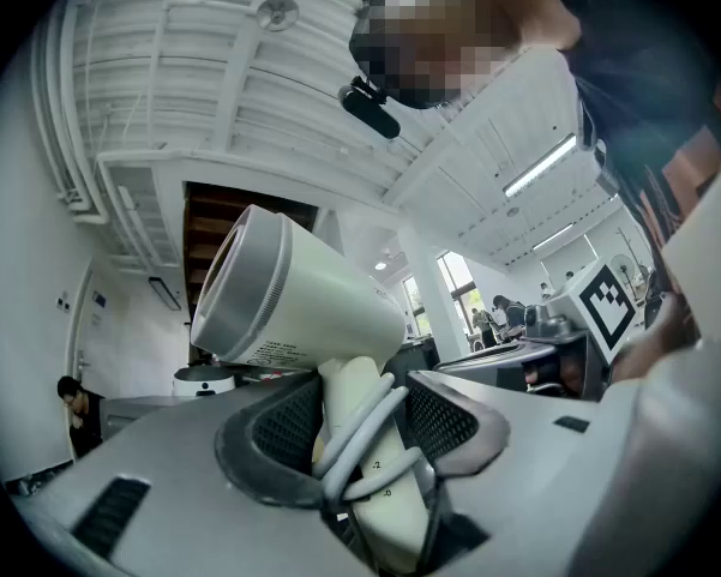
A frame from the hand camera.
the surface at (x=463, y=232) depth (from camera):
285.4 cm.
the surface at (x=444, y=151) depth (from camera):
127.9 cm.
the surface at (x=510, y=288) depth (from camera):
491.1 cm.
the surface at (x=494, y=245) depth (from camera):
347.7 cm.
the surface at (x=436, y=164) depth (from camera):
142.7 cm.
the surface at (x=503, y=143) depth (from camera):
132.4 cm.
